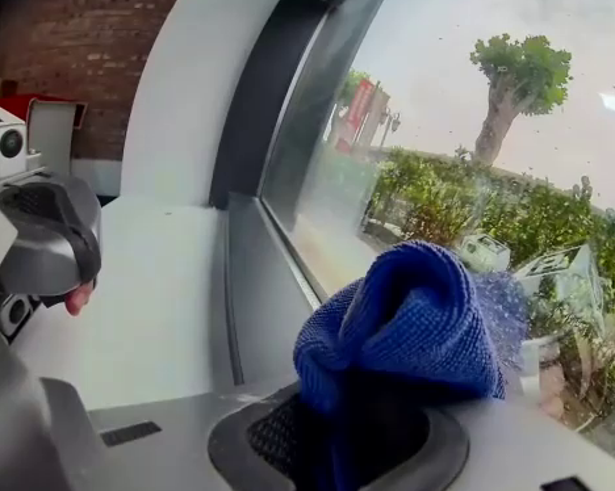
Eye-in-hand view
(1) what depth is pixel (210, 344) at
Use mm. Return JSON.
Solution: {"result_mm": 192}
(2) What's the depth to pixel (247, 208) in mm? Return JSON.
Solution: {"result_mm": 448}
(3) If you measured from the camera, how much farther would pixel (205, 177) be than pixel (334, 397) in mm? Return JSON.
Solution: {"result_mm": 435}
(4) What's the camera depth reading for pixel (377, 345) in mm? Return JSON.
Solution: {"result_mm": 59}
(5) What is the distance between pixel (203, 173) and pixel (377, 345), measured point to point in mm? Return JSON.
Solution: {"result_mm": 568}
